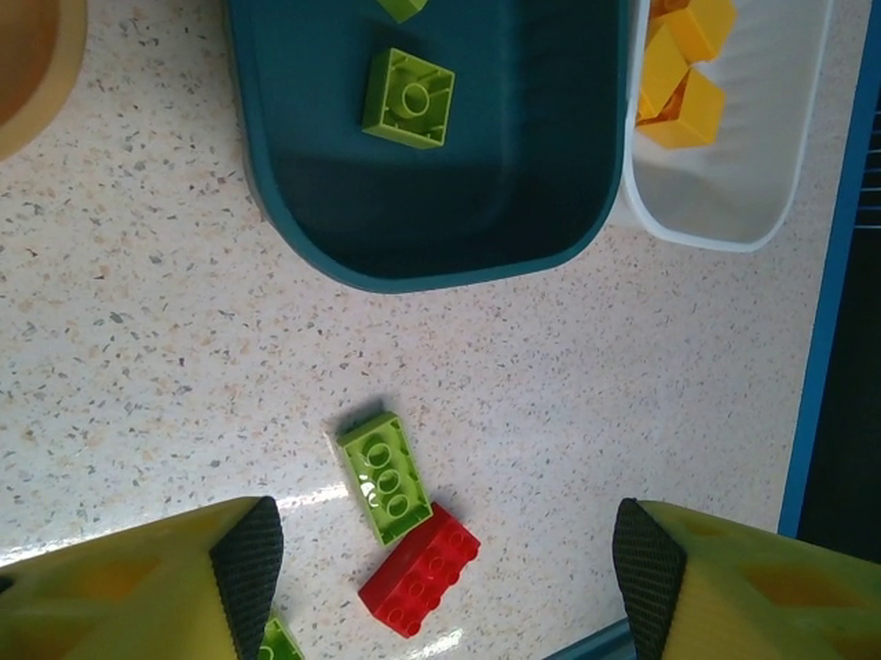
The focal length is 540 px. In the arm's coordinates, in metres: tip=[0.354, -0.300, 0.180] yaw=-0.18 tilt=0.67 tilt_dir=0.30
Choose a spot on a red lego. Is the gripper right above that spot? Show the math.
Red lego: pixel (420, 569)
Where the gripper would land: (228, 351)
Offset right in the image: about 0.083 m
Offset up in the image: about -0.125 m
Image right, in the arm's axes = (cos(yaw), sin(yaw)) = (cos(-0.18), sin(-0.18)) = (0.984, -0.179)
Image up, in the arm's axes = (-sin(yaw), cos(yaw)) = (0.179, 0.984)
Move = offset right * image right + offset up * image up = 0.083 * (0.984, -0.179) + (-0.125) * (0.179, 0.984) = (0.059, -0.138) m
Target = tip + move = (0.354, -0.300) + (0.059, -0.138) = (0.413, -0.438) m
Distance to move = sqrt(0.059^2 + (-0.138)^2) = 0.150 m
Lined up (within 0.02 m)? 0.150 >= 0.02, so no
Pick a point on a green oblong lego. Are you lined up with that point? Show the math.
Green oblong lego: pixel (387, 476)
Where the gripper would land: (228, 351)
Offset right in the image: about 0.070 m
Offset up in the image: about -0.073 m
Image right, in the arm's axes = (cos(yaw), sin(yaw)) = (cos(-0.18), sin(-0.18)) = (0.984, -0.179)
Image up, in the arm's axes = (-sin(yaw), cos(yaw)) = (0.179, 0.984)
Move = offset right * image right + offset up * image up = 0.070 * (0.984, -0.179) + (-0.073) * (0.179, 0.984) = (0.056, -0.084) m
Target = tip + move = (0.354, -0.300) + (0.056, -0.084) = (0.410, -0.384) m
Distance to move = sqrt(0.056^2 + (-0.084)^2) = 0.101 m
Lined up (within 0.02 m)? 0.101 >= 0.02, so no
